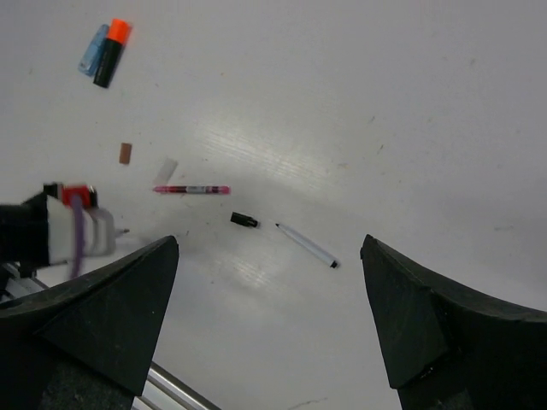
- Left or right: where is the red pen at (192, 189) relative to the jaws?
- Left.
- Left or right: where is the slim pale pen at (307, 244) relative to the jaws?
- Right.
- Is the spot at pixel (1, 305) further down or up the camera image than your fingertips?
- Down.
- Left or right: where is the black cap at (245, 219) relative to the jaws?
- Left.
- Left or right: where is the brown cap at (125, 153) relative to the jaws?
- Left.
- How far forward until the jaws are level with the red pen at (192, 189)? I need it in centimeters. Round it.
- 22 centimeters.
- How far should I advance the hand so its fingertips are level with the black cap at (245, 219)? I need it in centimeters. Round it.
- 17 centimeters.
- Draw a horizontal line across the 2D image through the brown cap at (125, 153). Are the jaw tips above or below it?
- Below.
